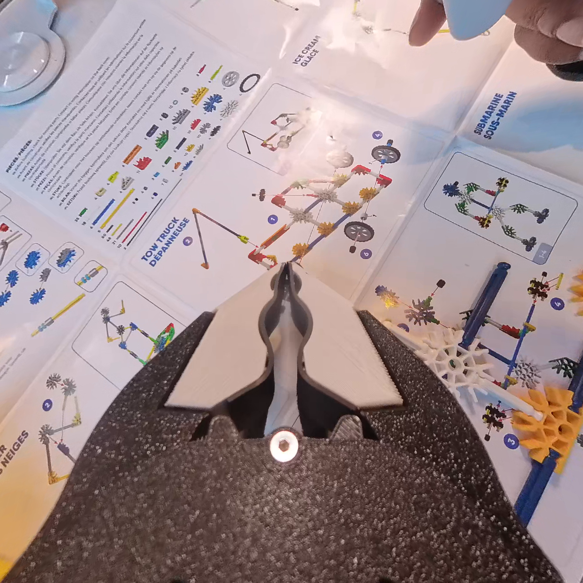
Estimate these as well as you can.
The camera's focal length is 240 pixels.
Input: Say the depth of the instruction sheet seen at [220, 176]. (in centimetres) Round it. Tell me briefly.
Output: 17 cm or so.
Input: I want to know how far the surface at [356, 263] is from the camera. (in centimetres) Round it. Answer in a sentence.
Output: Its depth is about 15 cm.
Input: does the surface at [178, 502] sit closer to the lens than the white snowflake connector seen at [454, 363] does
Yes or no?
Output: Yes.
Input: please estimate depth for the surface at [260, 121]
(in centimetres) Round it. Answer in a sentence.
Output: The camera is 18 cm from the surface at [260, 121].
Input: At what distance from the camera does the surface at [307, 43] appear (centimetres)? Round it. Answer in a sentence.
Output: It's 19 cm away.
Input: Distance from the instruction sheet seen at [220, 176] to the white snowflake connector seen at [454, 363] (centimetres)? Round it. Tell me briefly.
Output: Estimated: 19 cm.
Input: Measure how far the surface at [178, 502] and the surface at [307, 43] are from each other. (in centimetres) Round it. Answer in a sentence.
Output: I'd say 28 cm.
